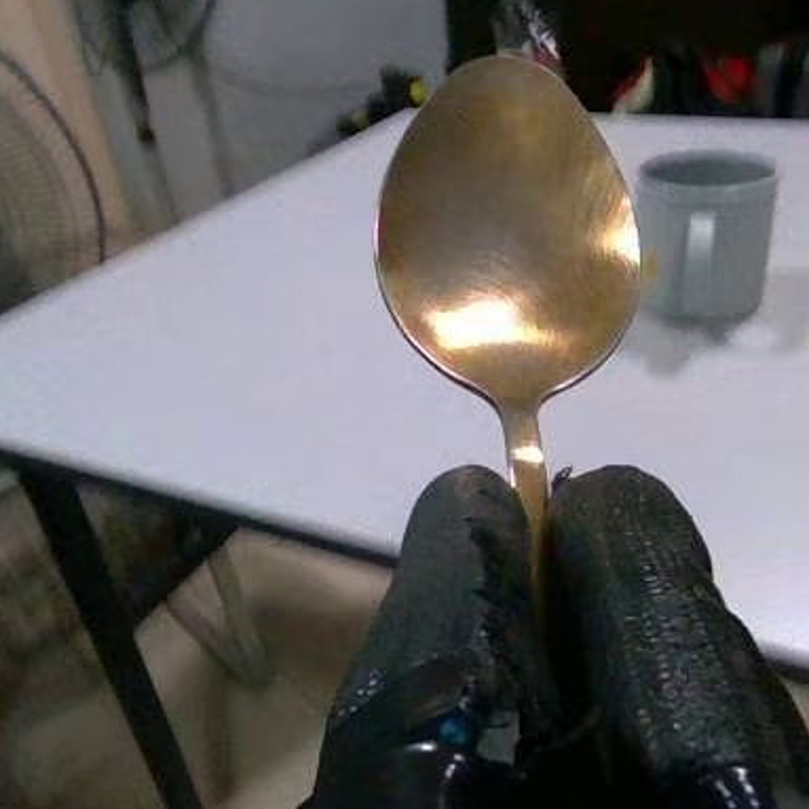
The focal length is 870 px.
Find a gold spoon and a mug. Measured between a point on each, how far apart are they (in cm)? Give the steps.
Gold spoon: pixel (505, 220), depth ~ 12.7 cm
Mug: pixel (704, 203), depth ~ 42.0 cm
Gap across the image ~ 13.7 cm
Depth gap = 42.0 - 12.7 = 29.3 cm
Total distance = sqrt(gap across the image**2 + depth gap**2) = sqrt(13.7**2 + 29.3**2) = 32.3 cm
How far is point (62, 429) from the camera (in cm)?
44.3
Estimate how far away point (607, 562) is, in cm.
7.7
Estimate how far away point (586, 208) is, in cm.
12.9
